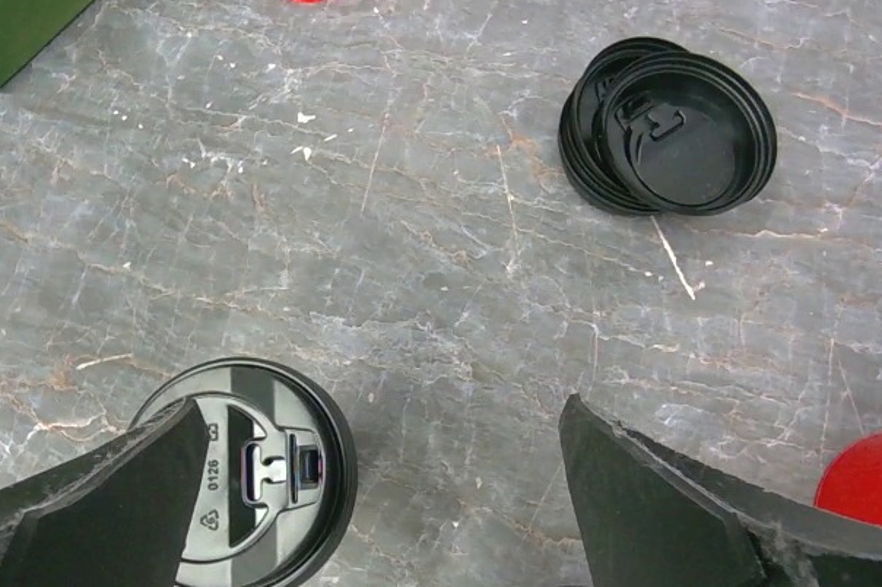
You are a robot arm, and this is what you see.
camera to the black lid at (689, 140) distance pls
332mm from the camera.
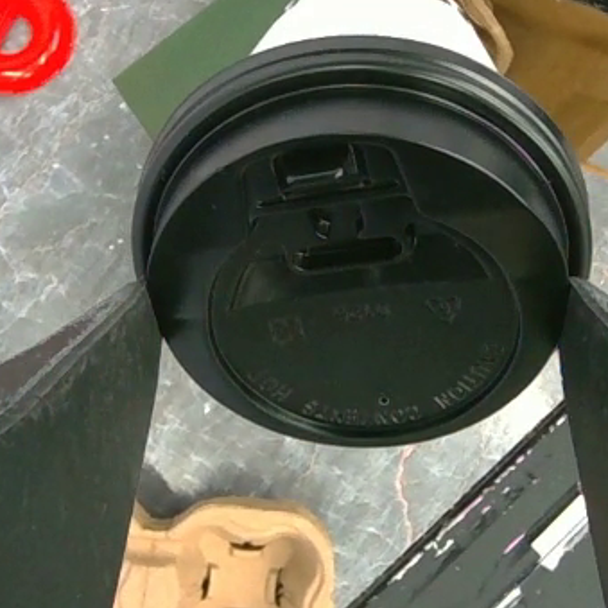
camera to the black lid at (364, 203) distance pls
127mm from the camera.
